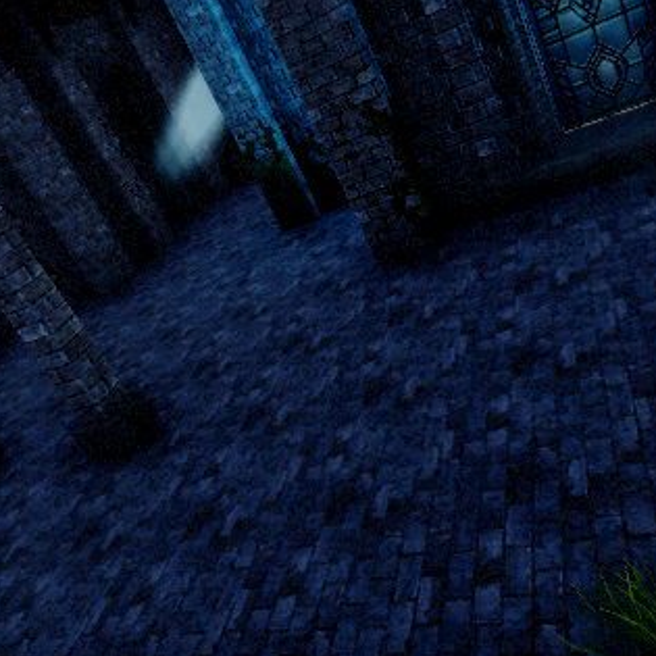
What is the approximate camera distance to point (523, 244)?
8.26 meters

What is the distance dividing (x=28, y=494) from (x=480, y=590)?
621 cm

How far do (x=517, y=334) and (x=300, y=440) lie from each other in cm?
238

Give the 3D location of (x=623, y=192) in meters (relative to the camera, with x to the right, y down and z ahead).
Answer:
(3.57, -1.67, 8.28)

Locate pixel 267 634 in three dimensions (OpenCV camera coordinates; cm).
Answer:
(-44, 216, 482)

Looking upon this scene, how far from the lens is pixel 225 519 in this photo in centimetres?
615

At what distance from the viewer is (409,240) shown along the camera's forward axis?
9.34m

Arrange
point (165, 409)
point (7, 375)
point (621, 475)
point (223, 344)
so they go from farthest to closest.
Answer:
point (7, 375) → point (223, 344) → point (165, 409) → point (621, 475)

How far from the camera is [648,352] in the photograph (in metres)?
5.62

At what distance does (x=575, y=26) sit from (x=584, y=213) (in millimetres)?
2310

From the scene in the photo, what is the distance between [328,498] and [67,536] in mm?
3169

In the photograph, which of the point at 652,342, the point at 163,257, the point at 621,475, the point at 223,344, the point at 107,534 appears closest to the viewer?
the point at 621,475

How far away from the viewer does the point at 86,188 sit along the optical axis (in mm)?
15005

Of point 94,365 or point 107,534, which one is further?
point 94,365

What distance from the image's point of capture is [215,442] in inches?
292

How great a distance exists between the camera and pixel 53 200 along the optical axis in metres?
14.4

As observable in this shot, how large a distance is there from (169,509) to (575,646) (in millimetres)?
4145

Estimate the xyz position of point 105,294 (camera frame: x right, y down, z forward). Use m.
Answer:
(-5.34, -0.82, 15.55)

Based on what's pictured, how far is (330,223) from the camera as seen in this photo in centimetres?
1262

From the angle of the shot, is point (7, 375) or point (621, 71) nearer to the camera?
point (621, 71)

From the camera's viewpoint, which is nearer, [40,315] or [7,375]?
[40,315]

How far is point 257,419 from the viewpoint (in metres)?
7.45

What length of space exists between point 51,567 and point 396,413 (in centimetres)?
383
